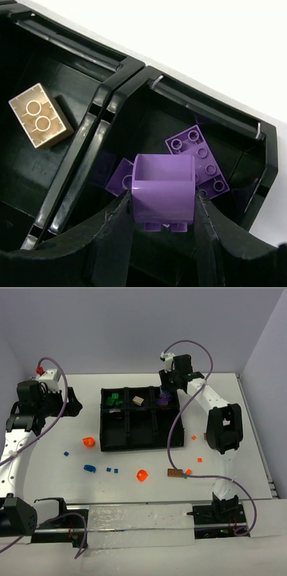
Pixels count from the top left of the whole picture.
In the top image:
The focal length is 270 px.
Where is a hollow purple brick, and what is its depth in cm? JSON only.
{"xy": [164, 188], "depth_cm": 13.5}
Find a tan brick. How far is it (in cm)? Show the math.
Position in the image: (39, 116)
Edges: (25, 91), (56, 143)
Apparent span = sqrt((56 - 25)**2 + (143 - 91)**2) = 61 px
Actual span ~ 5.1 cm
Depth = focal length * actual span / apparent span = 270 * 5.1 / 61 = 22.6 cm
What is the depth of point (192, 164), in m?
0.15
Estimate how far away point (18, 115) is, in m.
0.23
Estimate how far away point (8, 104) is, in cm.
24.9
